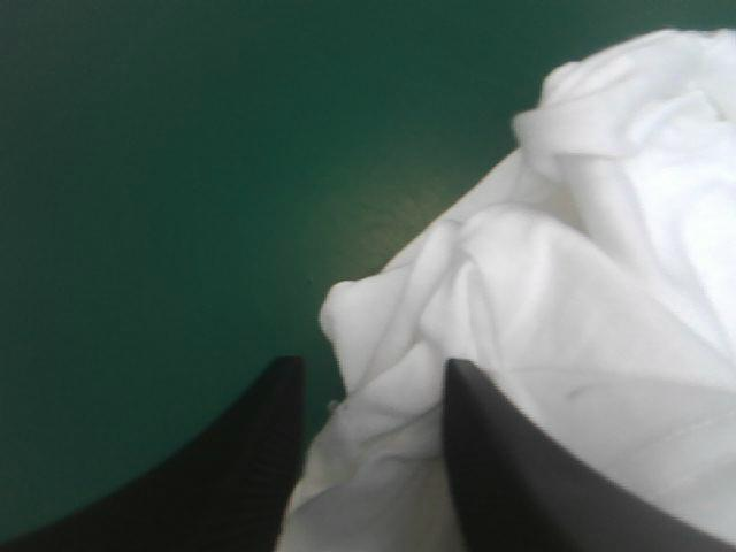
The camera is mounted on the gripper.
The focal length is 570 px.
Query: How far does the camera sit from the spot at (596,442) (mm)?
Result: around 113 millimetres
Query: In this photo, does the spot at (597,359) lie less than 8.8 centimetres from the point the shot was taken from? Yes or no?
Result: no
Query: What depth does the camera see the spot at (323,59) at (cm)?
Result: around 21.7 centimetres
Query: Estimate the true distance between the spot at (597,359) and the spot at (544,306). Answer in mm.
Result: around 15 millimetres
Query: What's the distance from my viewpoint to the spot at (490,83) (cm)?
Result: around 18.6 centimetres
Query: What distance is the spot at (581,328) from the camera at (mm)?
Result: around 119 millimetres
